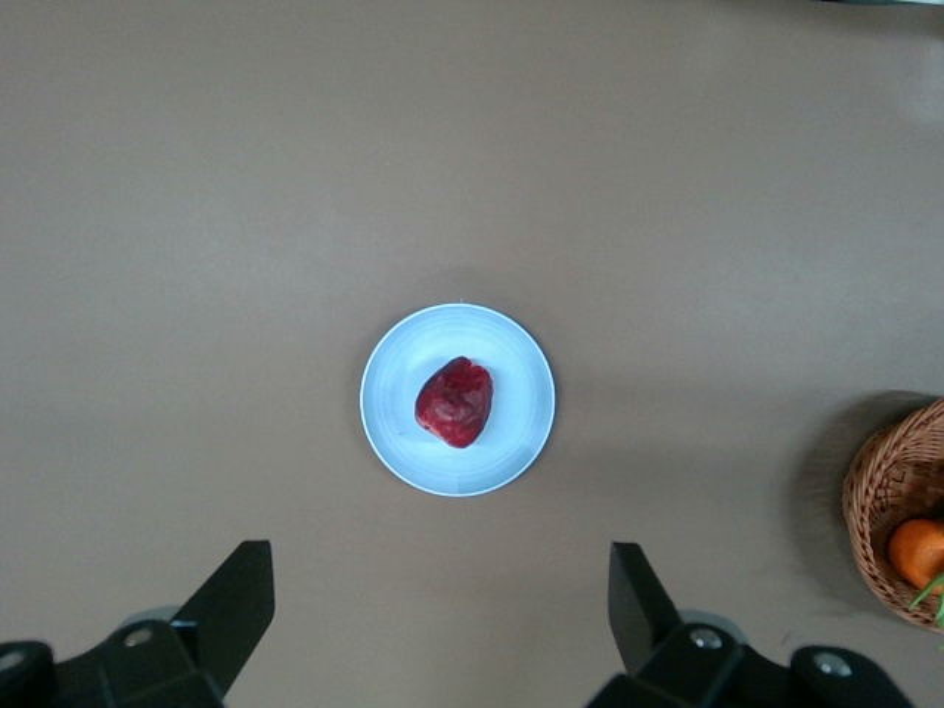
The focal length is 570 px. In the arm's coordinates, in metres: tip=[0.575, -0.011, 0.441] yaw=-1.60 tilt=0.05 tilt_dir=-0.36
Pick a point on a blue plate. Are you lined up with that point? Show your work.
Blue plate: at (440, 332)
Going straight down, the gripper lands at: (459, 419)
Offset right in the image ≈ -0.020 m
Offset up in the image ≈ 0.076 m
Image right, in the arm's axes = (cos(yaw), sin(yaw)) = (cos(-1.60), sin(-1.60)) = (-0.029, -1.000)
Image up, in the arm's axes = (-sin(yaw), cos(yaw)) = (1.000, -0.029)
Move = offset right × image right + offset up × image up = -0.020 × (-0.029, -1.000) + 0.076 × (1.000, -0.029) = (0.077, 0.018) m
New position = tip + move = (0.575, -0.011) + (0.077, 0.018) = (0.652, 0.007) m
Distance to move = √(0.077² + 0.018²) = 0.079 m
Lined up (within 0.02 m)? 0.079 ≥ 0.02, so no
